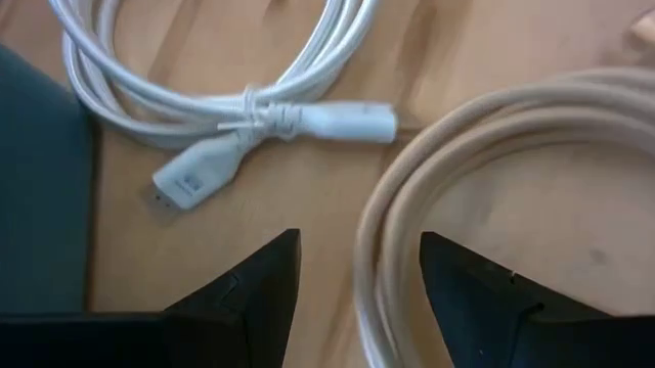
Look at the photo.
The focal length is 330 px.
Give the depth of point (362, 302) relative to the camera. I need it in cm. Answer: roughly 11.6 centimeters
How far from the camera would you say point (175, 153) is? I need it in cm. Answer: roughly 14.7 centimeters
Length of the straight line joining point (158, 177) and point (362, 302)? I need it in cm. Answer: roughly 9.4 centimeters
